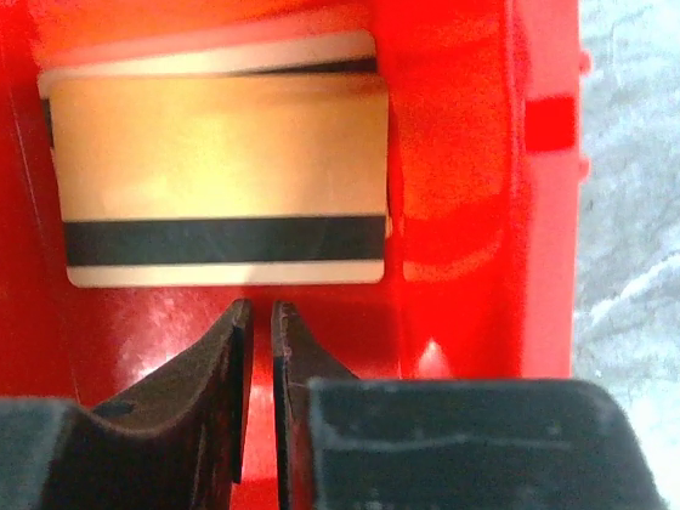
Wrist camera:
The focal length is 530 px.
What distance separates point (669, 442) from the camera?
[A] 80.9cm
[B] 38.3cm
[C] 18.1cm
[C]
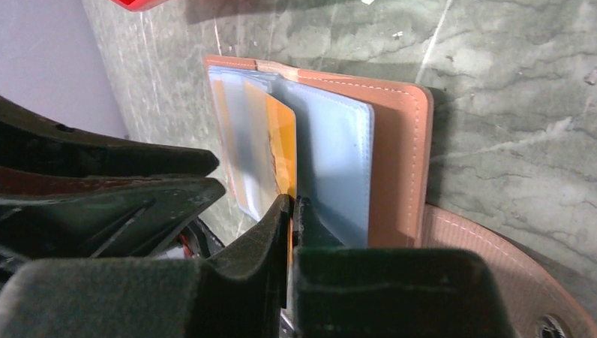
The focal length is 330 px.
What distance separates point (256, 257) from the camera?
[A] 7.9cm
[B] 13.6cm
[A]
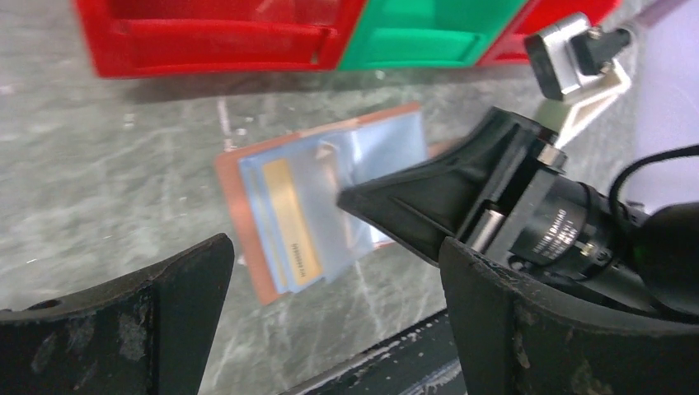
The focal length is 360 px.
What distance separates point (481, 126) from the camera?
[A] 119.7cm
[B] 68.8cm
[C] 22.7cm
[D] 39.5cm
[C]
